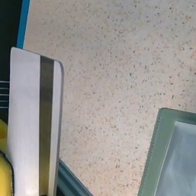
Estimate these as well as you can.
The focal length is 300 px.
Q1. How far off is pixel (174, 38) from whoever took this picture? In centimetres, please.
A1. 34.0 centimetres

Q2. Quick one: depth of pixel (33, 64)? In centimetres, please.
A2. 9.1 centimetres

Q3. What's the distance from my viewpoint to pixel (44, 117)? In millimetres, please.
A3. 88 millimetres

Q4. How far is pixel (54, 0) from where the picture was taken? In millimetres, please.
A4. 570 millimetres

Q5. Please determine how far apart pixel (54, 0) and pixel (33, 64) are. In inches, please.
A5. 20.2 inches

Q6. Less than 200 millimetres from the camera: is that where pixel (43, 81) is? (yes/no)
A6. yes

